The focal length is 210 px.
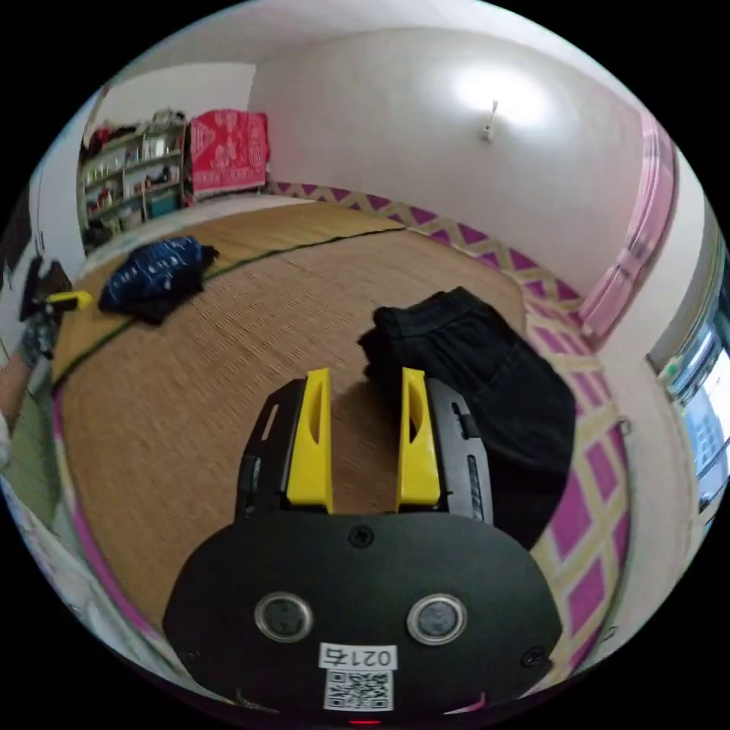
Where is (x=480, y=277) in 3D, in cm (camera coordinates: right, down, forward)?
(62.8, -51.0, 103.1)

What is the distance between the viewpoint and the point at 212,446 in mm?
259

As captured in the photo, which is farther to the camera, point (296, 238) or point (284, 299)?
point (296, 238)

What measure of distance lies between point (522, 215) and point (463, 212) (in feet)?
1.444

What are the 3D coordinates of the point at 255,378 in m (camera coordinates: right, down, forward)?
(-0.201, 0.014, 0.358)

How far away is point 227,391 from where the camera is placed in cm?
32.5

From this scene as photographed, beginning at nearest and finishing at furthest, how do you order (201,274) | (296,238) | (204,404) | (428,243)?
1. (204,404)
2. (201,274)
3. (296,238)
4. (428,243)

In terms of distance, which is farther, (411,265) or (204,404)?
(411,265)

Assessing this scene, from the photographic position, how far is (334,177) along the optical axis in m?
1.548

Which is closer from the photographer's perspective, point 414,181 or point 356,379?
point 356,379

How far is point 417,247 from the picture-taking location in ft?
3.643

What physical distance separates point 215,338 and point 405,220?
1748mm

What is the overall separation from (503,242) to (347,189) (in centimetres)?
143.5

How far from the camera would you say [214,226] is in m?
0.893

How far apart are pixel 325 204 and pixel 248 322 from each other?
1.891m

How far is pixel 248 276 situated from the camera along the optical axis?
1.886ft

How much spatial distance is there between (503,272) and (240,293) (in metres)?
1.655

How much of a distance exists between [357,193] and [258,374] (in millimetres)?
2001

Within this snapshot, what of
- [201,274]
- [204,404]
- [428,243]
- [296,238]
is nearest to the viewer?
[204,404]

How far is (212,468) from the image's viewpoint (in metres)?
0.239

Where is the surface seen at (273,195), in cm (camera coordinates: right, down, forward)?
(-105.8, -195.9, 180.8)

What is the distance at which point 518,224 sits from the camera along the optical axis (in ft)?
3.520

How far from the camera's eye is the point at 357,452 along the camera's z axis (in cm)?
30.8
